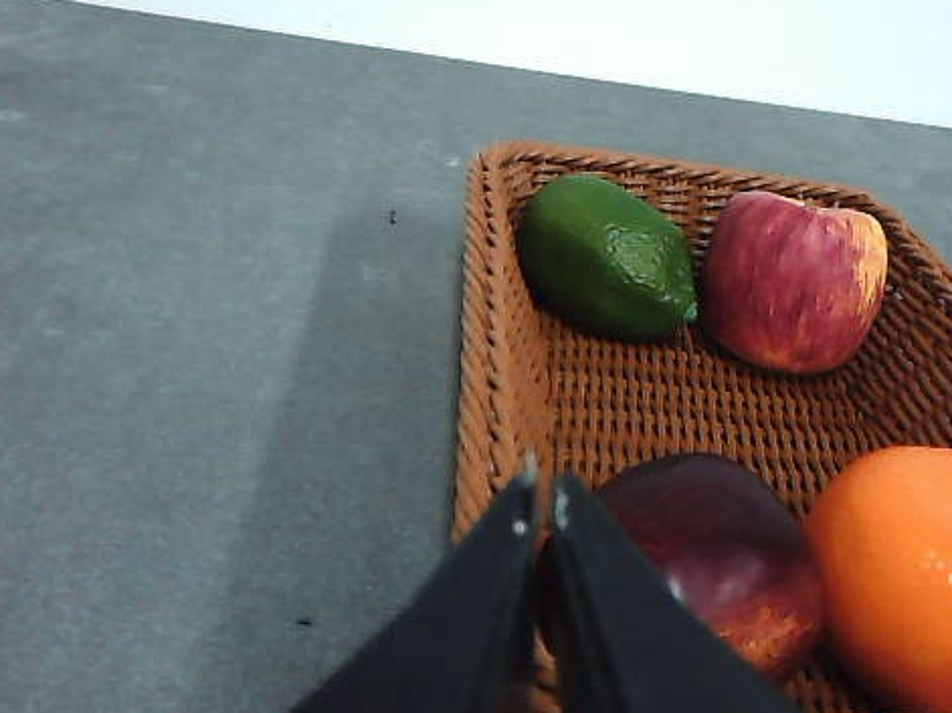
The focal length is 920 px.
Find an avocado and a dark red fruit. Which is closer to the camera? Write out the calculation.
Avocado: pixel (607, 255), depth ≈ 35.7 cm
Dark red fruit: pixel (718, 556), depth ≈ 20.7 cm
Compare the depths: 20.7 < 35.7
Answer: dark red fruit
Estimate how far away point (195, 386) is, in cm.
33.0
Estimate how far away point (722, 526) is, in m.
0.21
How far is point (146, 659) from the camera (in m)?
0.23
